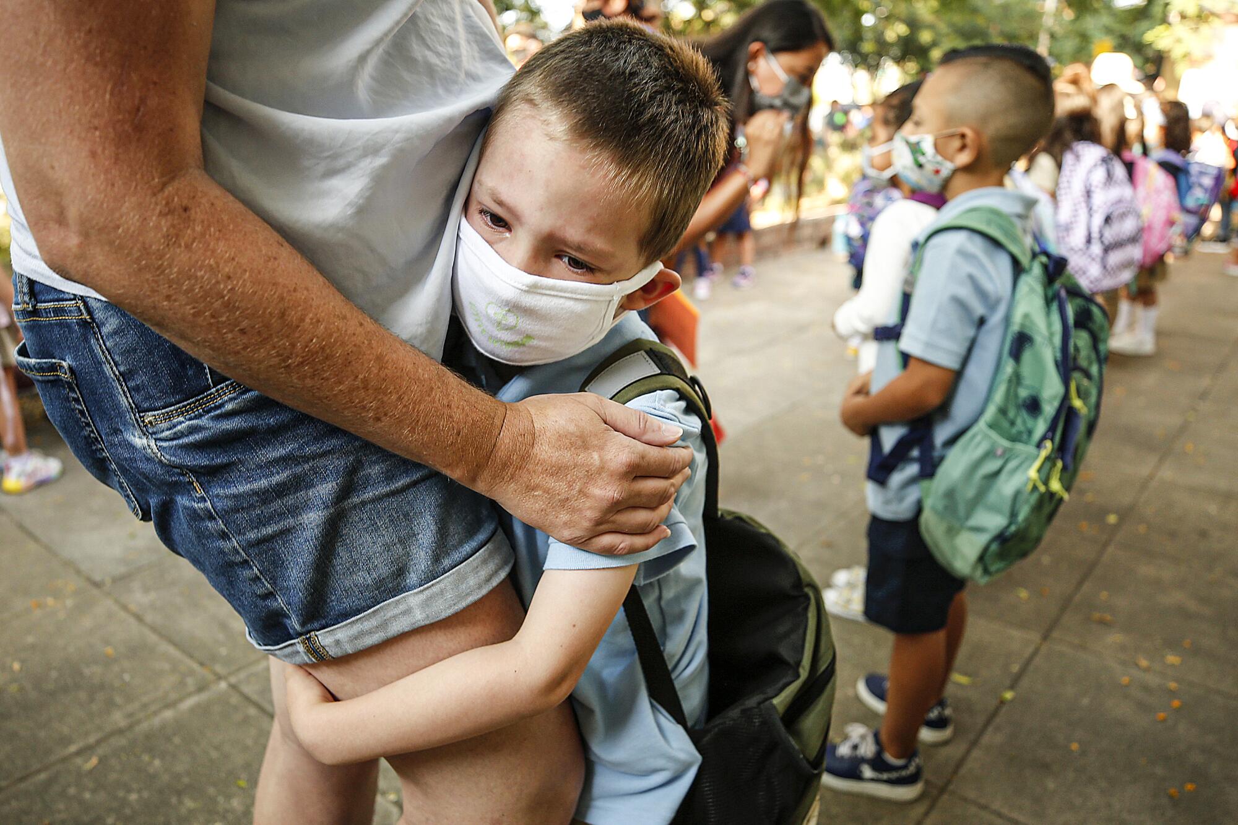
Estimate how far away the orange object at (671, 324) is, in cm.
258.2
